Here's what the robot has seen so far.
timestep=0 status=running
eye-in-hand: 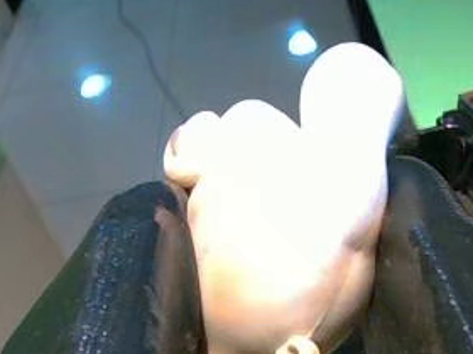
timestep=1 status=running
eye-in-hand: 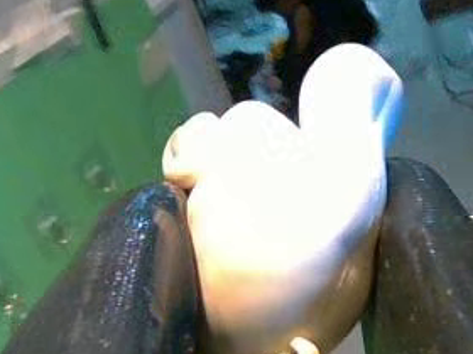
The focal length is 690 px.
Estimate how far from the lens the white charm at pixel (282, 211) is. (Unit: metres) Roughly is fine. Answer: ~0.08 metres.
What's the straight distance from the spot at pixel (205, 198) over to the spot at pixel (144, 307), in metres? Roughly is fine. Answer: ~0.02 metres.
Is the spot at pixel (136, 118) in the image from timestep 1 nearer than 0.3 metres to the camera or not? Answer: No.
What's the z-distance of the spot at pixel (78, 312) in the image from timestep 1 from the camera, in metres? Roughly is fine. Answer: ~0.07 metres.
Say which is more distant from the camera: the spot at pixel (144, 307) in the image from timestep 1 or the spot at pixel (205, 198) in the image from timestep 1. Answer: The spot at pixel (205, 198) in the image from timestep 1.
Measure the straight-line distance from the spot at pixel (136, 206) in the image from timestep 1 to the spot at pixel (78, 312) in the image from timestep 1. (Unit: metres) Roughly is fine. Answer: ~0.02 metres.
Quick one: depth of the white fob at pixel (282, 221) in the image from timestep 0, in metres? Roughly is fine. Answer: ~0.08 metres.
